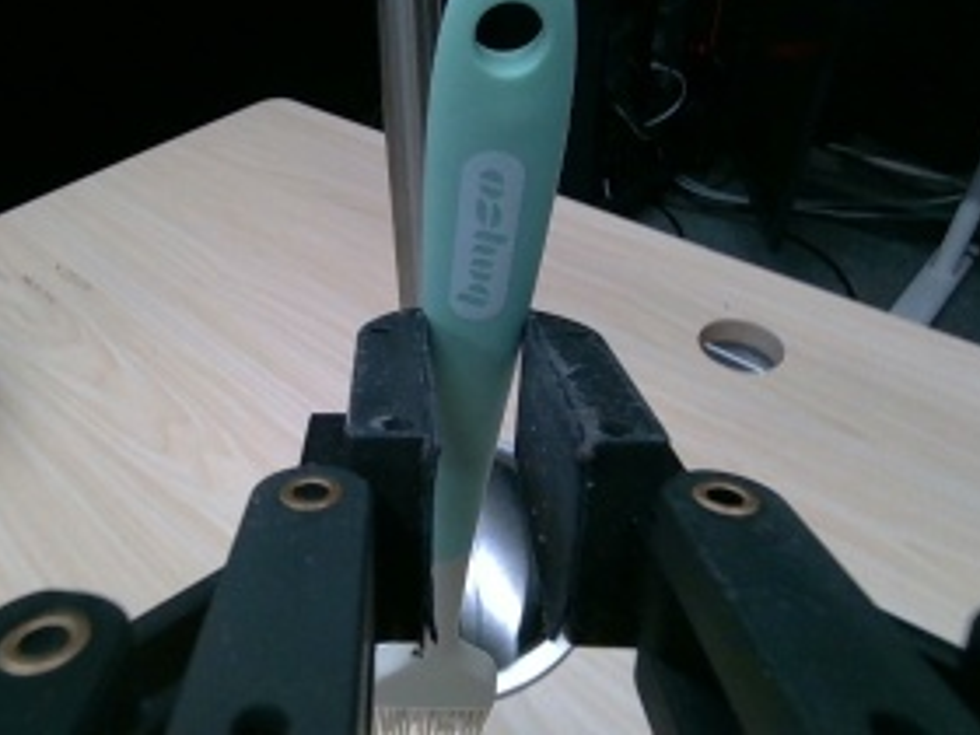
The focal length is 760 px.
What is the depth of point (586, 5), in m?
1.27
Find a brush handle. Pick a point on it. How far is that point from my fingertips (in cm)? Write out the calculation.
Where the fingertips would meet: at (457, 373), depth: about 11.2 cm
Brush handle: at (498, 89), depth: about 8.3 cm
Ahead = object depth - fingertip depth = 8.3 - 11.2 = -2.9 cm
Right of the fingertips: about 0.2 cm
Down from the fingertips: about -3.3 cm
Straight-line distance = sqrt(ahead^2 + right^2 + down^2) = sqrt((-2.9)^2 + 0.2^2 + (-3.3)^2) = 4.4 cm
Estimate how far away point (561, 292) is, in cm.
50.0
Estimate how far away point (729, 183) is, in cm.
164.3
